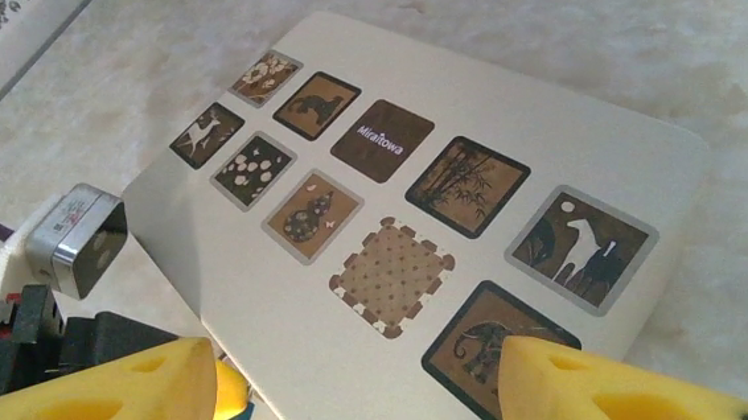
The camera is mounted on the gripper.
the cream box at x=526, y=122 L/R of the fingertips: right
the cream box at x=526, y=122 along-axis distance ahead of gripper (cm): 13.9
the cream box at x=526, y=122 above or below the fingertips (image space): above
